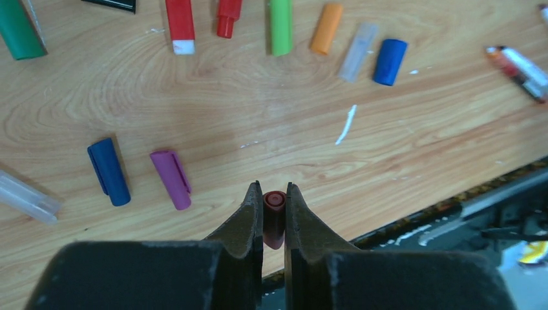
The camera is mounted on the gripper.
- Should the jaws be shifted right to match up with the purple pen cap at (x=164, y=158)?
- no
- What's the distance to the purple pen cap from the camera position?
- approx. 6.7 inches
- The gripper needs to line up with the green pen at (x=286, y=22); what side-to-side move does that take?
- 0.2 inches right
- Advance the TCP 2.6 inches along its approach direction: would it remain short of the green pen at (x=286, y=22)?
- yes
